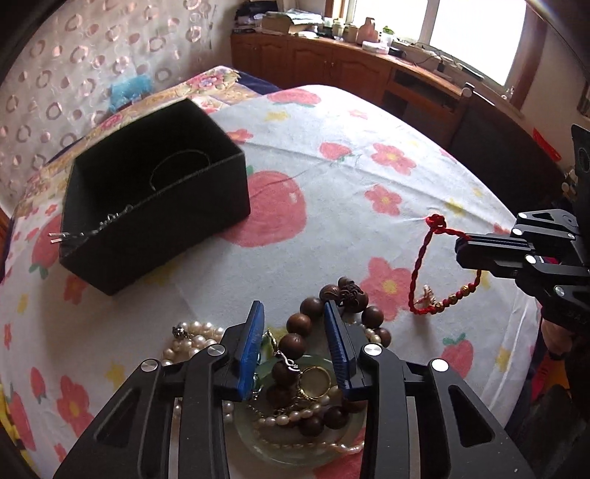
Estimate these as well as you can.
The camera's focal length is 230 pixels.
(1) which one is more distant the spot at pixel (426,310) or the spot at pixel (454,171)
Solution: The spot at pixel (454,171).
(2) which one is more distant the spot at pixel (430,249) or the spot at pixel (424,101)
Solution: The spot at pixel (424,101).
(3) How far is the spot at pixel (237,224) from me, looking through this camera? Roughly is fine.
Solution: About 0.16 metres.
